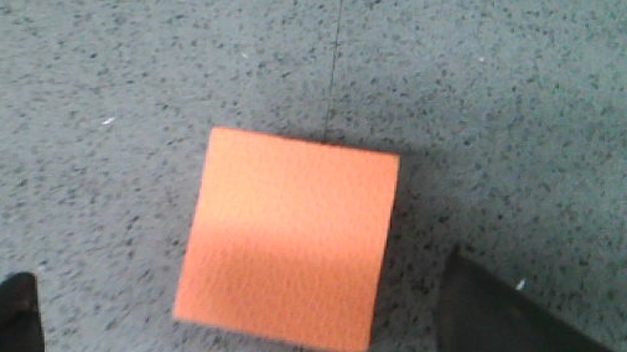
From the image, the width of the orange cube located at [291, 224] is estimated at 6 cm.
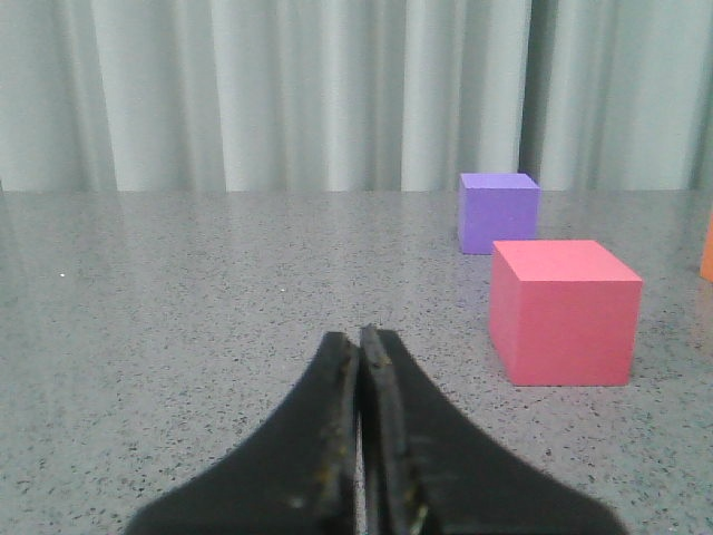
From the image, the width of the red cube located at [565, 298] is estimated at 8 cm.
